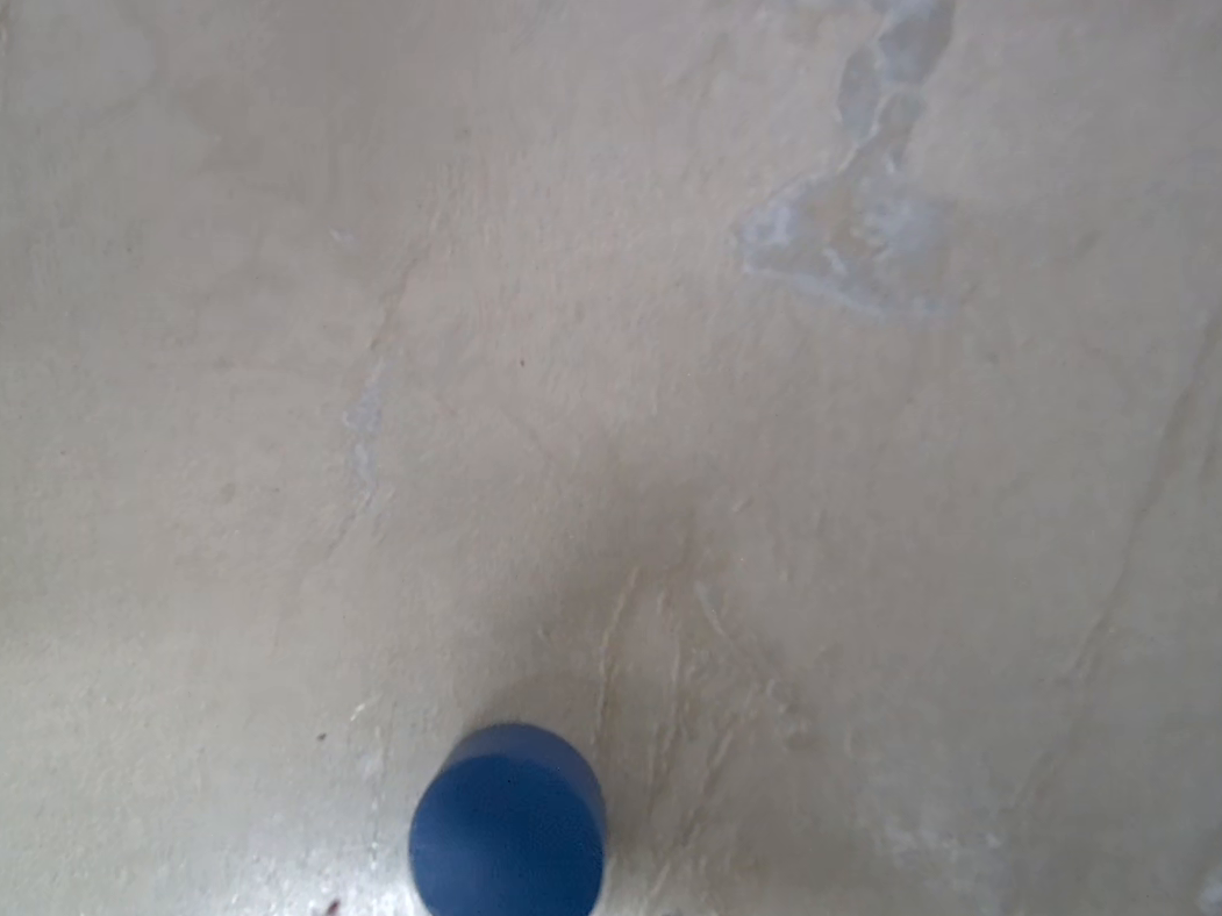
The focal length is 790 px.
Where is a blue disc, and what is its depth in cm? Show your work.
Location: (505, 836)
Edge pixels: (408, 841), (606, 841)
Size in the image = 606 - 408 = 198 px
True size ~ 3.0 cm
Depth = focal length * true size / size in the image = 790 * 3.0 / 198 = 12.0 cm
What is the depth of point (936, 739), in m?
0.121
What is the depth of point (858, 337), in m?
0.120
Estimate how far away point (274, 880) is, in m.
0.142
